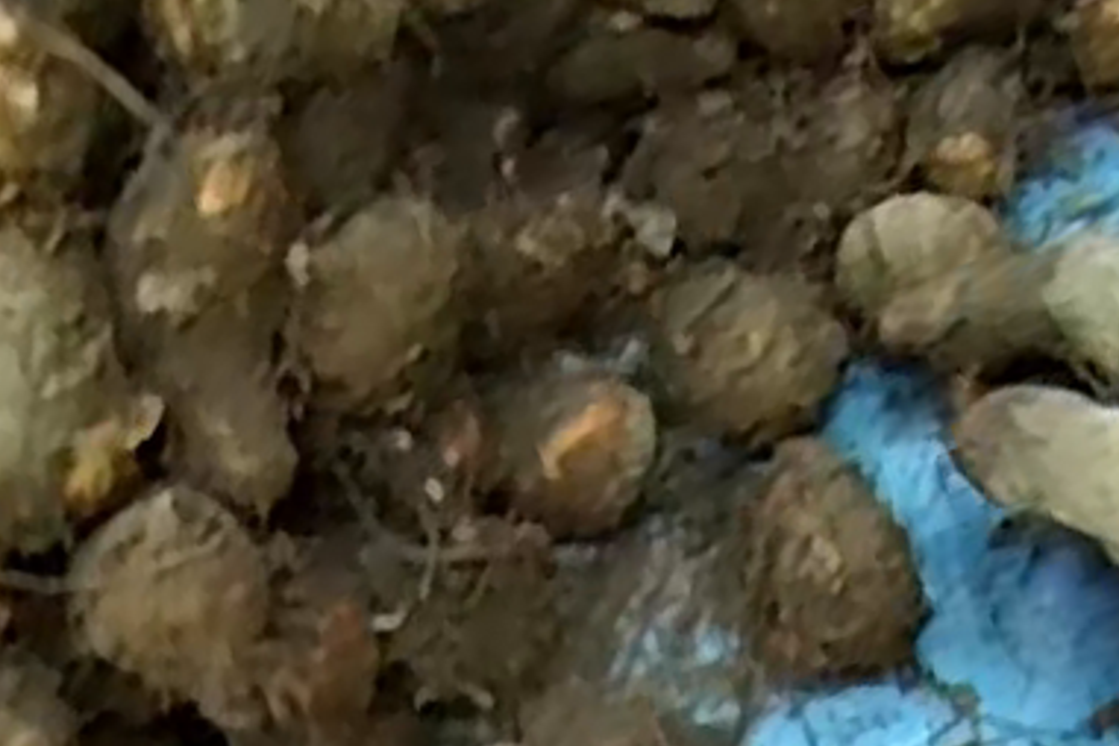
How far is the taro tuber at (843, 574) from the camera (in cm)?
47.7
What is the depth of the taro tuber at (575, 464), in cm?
48.4
